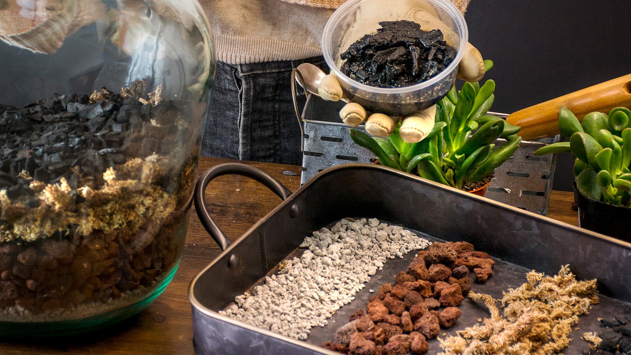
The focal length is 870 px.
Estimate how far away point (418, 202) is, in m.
0.68
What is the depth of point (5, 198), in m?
0.52
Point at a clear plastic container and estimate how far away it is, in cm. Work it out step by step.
Pixel: (394, 10)
Edge pixels: (324, 53), (468, 34)
Span in the image = sqrt((468 - 324)^2 + (53 - 34)^2) = 145 px
Physical span ≈ 11.9 cm
Distance from the camera = focal length * physical span / span in the image = 870 * 11.9 / 145 = 71.4 cm
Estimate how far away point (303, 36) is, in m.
0.97
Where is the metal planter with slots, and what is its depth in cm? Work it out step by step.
Pixel: (503, 185)
Edge pixels: (304, 135), (549, 183)
Span in the image = sqrt((549 - 304)^2 + (183 - 135)^2) = 250 px
Physical span ≈ 21.7 cm
Distance from the camera = focal length * physical span / span in the image = 870 * 21.7 / 250 = 75.5 cm
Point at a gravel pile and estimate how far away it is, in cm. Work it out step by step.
Pixel: (323, 277)
Edge pixels: (244, 322), (402, 228)
Span in the image = sqrt((402 - 244)^2 + (322 - 228)^2) = 184 px
Physical span ≈ 13.4 cm
Distance from the camera = focal length * physical span / span in the image = 870 * 13.4 / 184 = 63.4 cm
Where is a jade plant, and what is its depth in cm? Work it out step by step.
Pixel: (451, 140)
Edge pixels: (378, 159), (516, 126)
Span in the image = sqrt((516 - 378)^2 + (159 - 126)^2) = 142 px
Physical span ≈ 11.8 cm
Distance from the camera = focal length * physical span / span in the image = 870 * 11.8 / 142 = 72.3 cm
